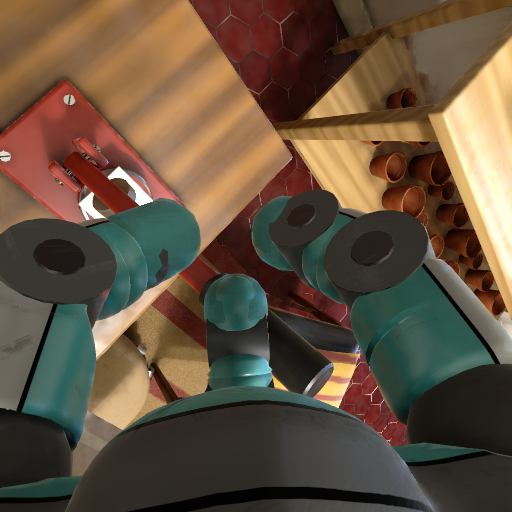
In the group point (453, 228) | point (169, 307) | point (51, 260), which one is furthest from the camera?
point (453, 228)

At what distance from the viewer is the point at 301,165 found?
1392 mm

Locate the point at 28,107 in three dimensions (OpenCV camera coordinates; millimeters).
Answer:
(-208, -136, 346)

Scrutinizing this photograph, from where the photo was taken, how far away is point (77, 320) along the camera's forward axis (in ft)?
0.228

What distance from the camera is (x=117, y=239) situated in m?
0.088

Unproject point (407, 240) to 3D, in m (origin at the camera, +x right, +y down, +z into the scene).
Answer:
(0.031, -0.003, 0.078)

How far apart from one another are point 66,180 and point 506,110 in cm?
65.6

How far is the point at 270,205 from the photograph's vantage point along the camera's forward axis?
0.112 m

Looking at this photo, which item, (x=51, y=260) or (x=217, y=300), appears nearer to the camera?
(x=51, y=260)

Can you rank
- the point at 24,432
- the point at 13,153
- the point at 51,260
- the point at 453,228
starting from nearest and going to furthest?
the point at 24,432 → the point at 51,260 → the point at 13,153 → the point at 453,228

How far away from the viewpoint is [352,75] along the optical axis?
1079 mm

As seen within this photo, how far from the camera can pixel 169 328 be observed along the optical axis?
130.5 centimetres

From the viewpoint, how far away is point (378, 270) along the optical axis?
78 millimetres

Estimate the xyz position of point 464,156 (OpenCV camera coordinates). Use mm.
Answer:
(324, -155, 588)

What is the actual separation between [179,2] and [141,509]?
1.490 ft

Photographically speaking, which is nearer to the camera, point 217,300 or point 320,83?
point 217,300

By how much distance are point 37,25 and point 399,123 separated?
22.93 inches

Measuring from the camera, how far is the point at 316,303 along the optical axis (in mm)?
1601

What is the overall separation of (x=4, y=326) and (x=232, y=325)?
74mm

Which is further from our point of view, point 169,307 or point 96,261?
point 169,307

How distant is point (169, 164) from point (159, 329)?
3.171 ft

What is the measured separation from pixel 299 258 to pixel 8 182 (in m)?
0.358

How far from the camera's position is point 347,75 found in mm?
1071
